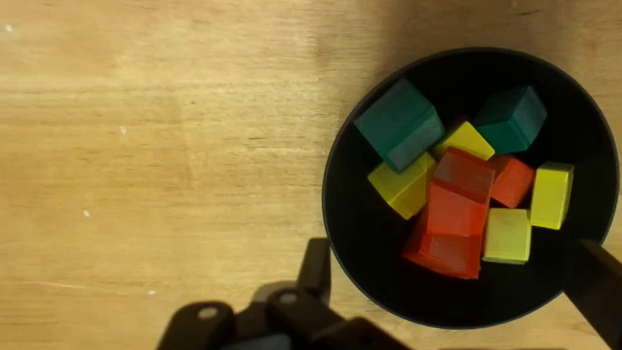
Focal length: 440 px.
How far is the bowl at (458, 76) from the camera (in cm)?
25.0
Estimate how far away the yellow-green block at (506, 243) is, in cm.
29.9
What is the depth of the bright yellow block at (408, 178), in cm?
27.5
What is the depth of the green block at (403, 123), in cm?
24.4
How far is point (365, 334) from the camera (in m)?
0.092
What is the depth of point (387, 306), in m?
0.277
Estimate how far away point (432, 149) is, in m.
0.280
